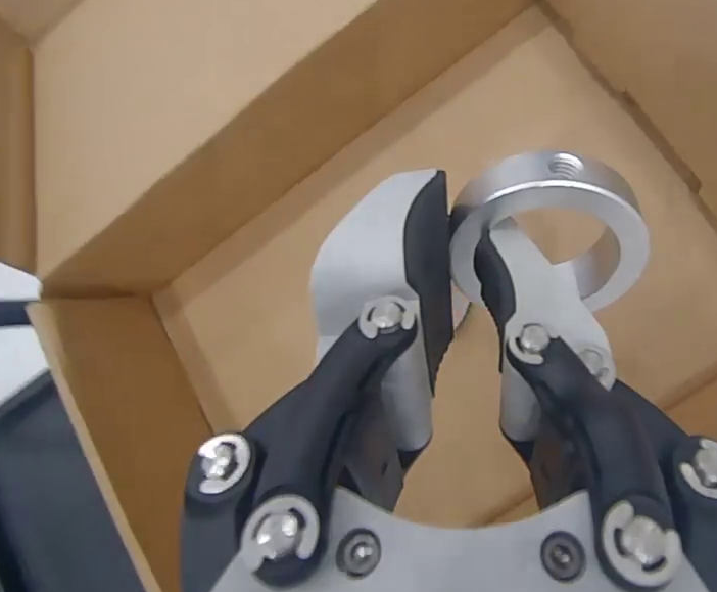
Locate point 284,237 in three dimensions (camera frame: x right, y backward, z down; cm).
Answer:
(-4.2, -29.0, -3.4)

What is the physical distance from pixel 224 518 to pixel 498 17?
0.252 metres

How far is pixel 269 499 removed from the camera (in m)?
0.074

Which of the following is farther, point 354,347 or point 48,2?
point 48,2

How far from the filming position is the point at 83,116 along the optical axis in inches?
11.21

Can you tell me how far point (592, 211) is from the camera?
11.6 cm

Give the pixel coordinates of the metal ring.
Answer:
(624, 229)

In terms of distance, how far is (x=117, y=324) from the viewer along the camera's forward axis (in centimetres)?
29.0

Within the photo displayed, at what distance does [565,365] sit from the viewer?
8.4 centimetres

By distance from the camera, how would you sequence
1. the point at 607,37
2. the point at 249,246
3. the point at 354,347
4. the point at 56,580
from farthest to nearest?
the point at 56,580 → the point at 249,246 → the point at 607,37 → the point at 354,347

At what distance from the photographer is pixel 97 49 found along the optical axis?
298mm

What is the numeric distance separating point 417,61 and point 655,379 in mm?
195

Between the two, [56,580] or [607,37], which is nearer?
[607,37]

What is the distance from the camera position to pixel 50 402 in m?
0.637

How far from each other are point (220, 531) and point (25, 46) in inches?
15.16

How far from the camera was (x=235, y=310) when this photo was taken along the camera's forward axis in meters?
0.303

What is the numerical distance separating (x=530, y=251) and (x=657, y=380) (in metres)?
0.148

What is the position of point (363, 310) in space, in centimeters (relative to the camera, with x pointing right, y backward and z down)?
(0.1, -10.1, 0.3)
